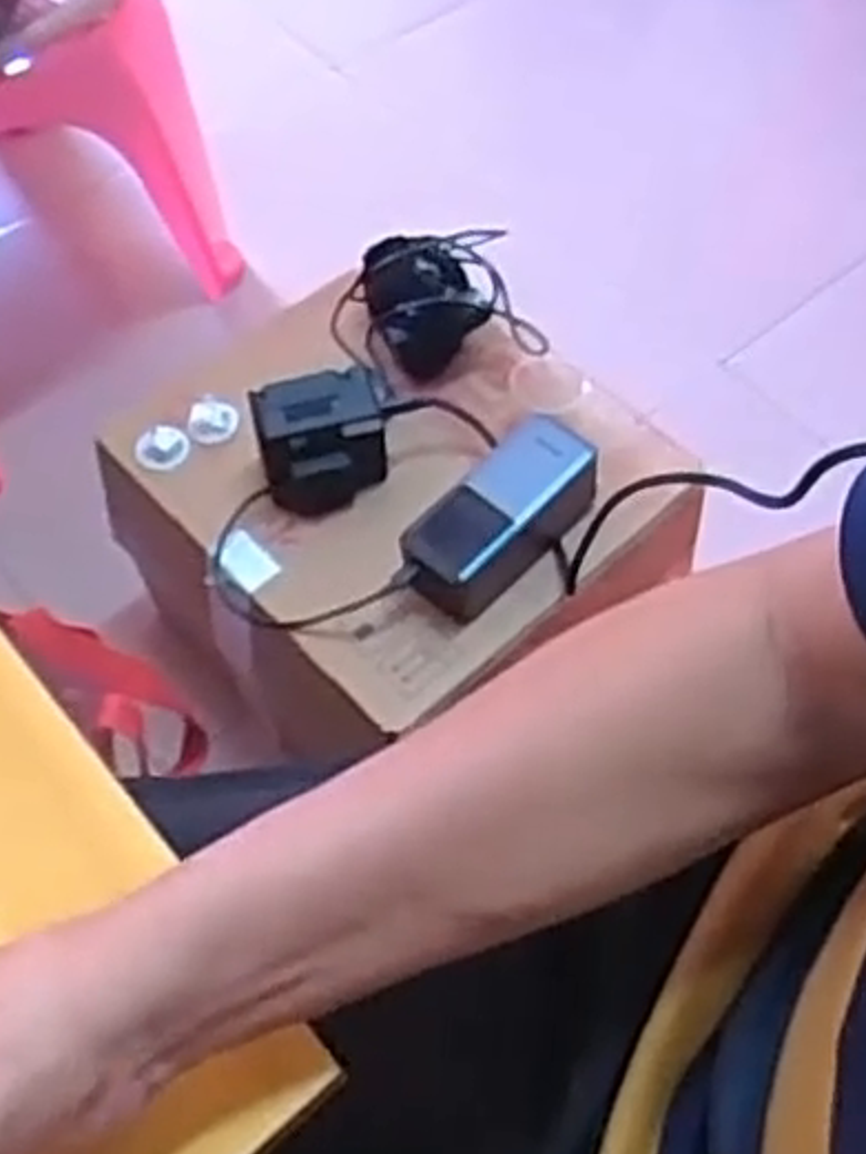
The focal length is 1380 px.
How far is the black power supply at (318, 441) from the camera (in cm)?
87.3
